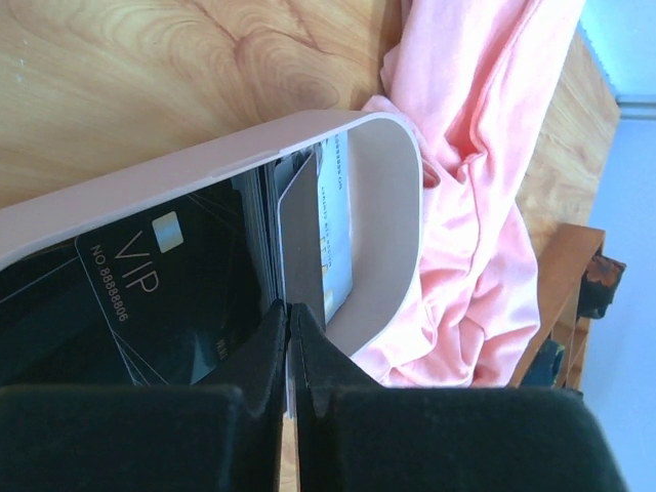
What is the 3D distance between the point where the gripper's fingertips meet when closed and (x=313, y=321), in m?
0.03

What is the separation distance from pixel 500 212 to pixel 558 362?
27.9 centimetres

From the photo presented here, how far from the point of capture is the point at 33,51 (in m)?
0.11

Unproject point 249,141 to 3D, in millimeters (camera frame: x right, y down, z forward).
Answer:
(-26, -34, 145)

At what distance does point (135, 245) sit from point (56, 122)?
0.140 feet

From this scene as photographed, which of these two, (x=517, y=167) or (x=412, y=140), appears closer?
(x=412, y=140)

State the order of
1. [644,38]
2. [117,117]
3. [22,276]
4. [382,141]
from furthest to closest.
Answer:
[644,38] > [382,141] > [117,117] > [22,276]

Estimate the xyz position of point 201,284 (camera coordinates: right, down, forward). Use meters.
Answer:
(-0.043, 0.013, 0.146)

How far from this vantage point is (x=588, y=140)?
0.57 m

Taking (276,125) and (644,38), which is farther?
(644,38)

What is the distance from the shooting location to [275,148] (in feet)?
0.44

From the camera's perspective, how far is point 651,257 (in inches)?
27.38

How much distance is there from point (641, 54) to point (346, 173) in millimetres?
514

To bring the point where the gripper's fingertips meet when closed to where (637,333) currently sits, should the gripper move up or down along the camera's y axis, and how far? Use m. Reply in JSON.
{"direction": "down", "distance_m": 0.113}

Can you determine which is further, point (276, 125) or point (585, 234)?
point (585, 234)

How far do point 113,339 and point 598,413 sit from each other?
0.82m

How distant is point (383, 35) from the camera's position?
224 millimetres

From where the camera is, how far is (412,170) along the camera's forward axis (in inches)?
7.53

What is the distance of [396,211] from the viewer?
0.20m

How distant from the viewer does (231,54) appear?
161 millimetres

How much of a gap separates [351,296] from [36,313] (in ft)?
0.46

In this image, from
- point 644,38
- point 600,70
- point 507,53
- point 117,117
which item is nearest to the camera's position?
point 117,117

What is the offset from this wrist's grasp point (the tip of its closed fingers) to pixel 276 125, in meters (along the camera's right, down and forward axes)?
(-0.007, -0.065, 0.016)

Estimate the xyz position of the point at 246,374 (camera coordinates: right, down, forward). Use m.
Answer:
(-0.015, 0.024, 0.082)

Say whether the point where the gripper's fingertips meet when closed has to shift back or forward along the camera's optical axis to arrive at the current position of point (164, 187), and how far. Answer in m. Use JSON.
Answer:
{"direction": "back", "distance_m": 0.037}

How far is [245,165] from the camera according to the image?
0.13 metres

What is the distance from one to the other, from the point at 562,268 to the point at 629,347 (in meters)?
0.30
